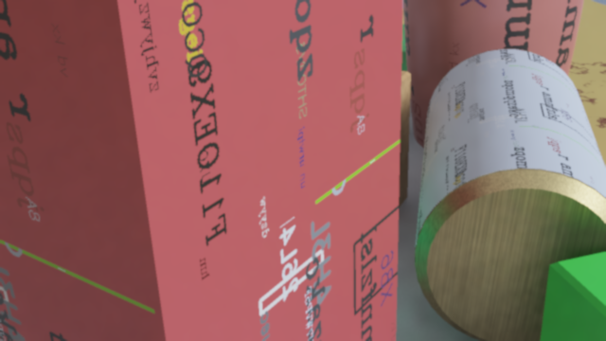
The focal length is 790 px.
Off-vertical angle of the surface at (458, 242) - 0 deg
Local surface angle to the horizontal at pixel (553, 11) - 87 deg
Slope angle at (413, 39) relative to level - 86 deg
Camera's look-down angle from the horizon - 27 deg
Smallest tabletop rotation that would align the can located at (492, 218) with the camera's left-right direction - 80 deg
